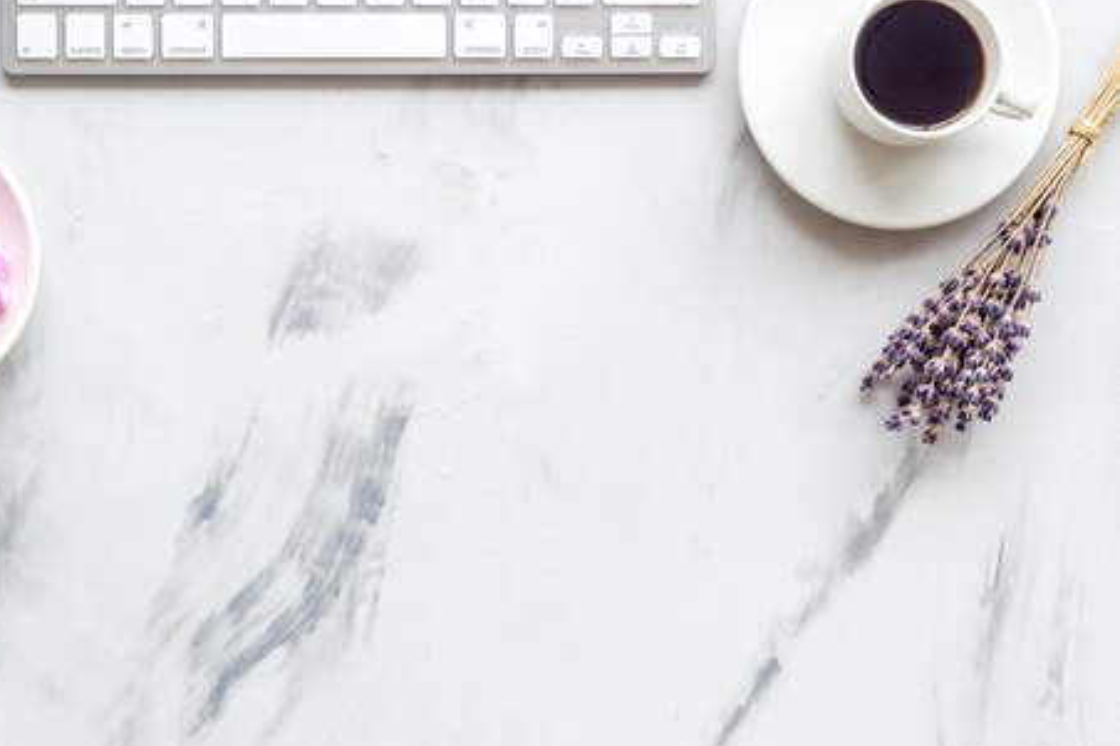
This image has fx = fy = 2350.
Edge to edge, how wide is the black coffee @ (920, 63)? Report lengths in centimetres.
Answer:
I'd estimate 5.2 cm.
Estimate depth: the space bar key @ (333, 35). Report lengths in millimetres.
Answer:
Roughly 930 mm.
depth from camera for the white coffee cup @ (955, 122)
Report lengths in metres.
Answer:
Around 0.898 m.
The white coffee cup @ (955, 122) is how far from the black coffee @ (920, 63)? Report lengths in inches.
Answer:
About 1.1 in apart.
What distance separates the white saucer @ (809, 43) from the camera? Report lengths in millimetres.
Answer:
Roughly 931 mm.
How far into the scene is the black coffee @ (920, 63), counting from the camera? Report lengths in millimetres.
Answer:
Approximately 904 mm.
